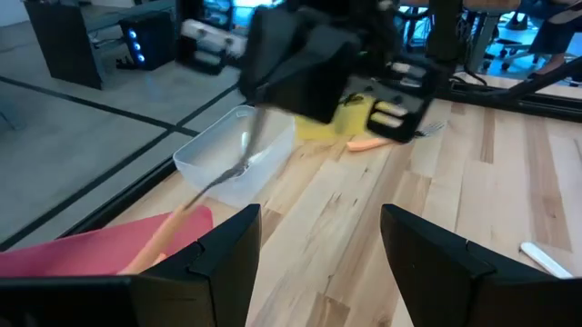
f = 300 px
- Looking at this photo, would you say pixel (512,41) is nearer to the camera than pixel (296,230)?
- No
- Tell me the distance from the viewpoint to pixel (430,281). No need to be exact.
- 7cm
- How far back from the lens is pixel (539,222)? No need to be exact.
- 40cm
